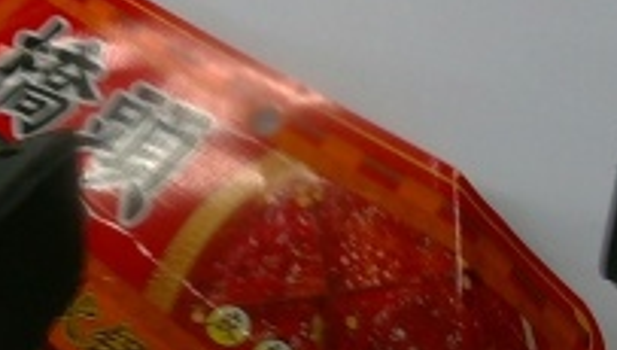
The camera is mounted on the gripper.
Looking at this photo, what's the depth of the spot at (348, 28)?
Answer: 19.2 centimetres.
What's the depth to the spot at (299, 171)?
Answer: 15.0 centimetres.
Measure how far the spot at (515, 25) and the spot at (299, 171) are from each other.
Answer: 8.7 centimetres.
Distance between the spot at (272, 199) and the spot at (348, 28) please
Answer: 6.9 centimetres.
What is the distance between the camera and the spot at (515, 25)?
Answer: 19.3 centimetres.
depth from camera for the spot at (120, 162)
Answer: 15.3 centimetres.
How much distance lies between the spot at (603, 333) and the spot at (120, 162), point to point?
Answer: 11.3 centimetres.
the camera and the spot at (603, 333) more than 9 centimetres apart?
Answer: Yes.
